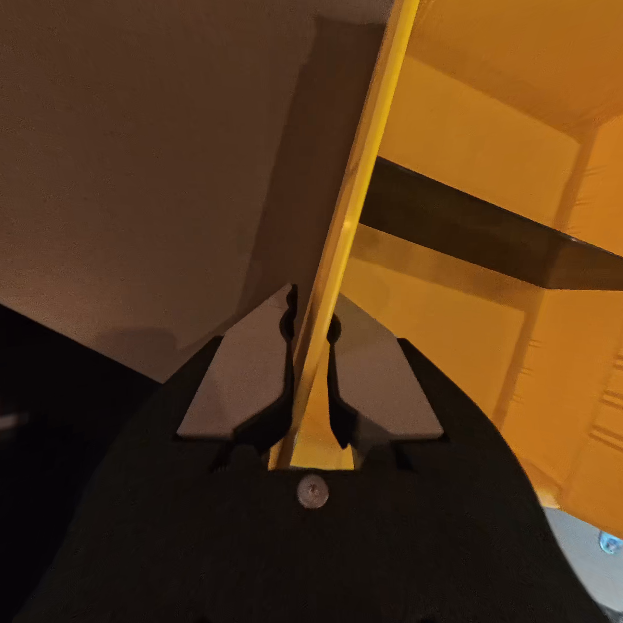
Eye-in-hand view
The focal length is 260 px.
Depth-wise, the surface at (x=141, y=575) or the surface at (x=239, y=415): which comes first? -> the surface at (x=141, y=575)
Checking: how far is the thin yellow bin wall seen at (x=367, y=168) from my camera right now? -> about 8.6 cm
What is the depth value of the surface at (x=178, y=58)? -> about 15.8 cm
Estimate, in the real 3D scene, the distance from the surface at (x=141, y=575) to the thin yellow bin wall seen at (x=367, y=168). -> about 10.8 cm
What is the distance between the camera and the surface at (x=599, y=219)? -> about 18.4 cm
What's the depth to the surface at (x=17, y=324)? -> about 15.7 cm
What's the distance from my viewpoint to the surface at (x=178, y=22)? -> about 15.7 cm
